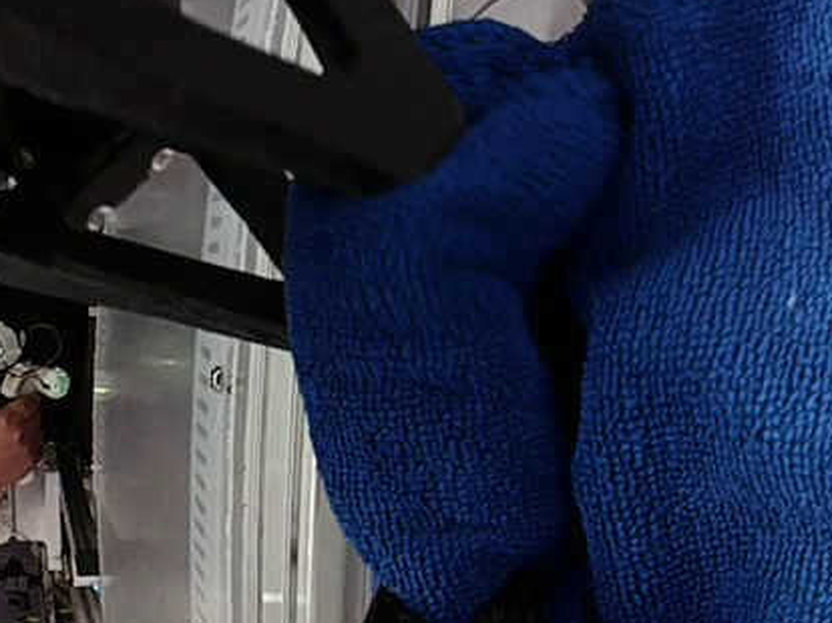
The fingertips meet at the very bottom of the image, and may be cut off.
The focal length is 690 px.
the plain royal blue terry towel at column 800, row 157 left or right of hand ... right
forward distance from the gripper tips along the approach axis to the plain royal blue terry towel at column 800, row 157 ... 0.7 cm
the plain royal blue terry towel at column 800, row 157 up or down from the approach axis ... up
